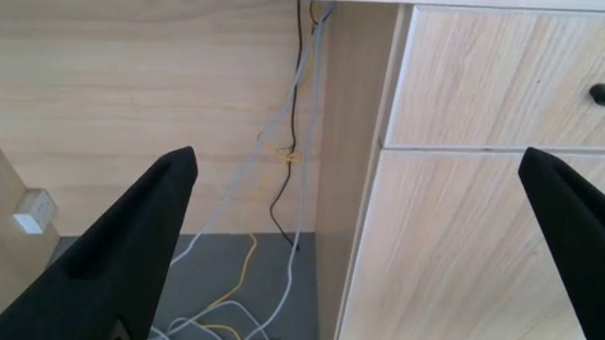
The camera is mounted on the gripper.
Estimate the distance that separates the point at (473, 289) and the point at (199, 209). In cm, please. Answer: The distance separating the point at (473, 289) and the point at (199, 209) is roughly 78.2 centimeters.
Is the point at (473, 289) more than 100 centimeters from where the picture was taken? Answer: Nope
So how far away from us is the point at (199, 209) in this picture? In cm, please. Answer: The distance from the camera to the point at (199, 209) is 114.7 centimeters.
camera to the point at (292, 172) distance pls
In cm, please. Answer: Measured from the camera, the point at (292, 172) is 102.9 centimeters away.
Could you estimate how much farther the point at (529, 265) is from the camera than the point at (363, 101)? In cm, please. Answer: The point at (529, 265) sits deeper in the scene than the point at (363, 101), by 9.1 centimeters.
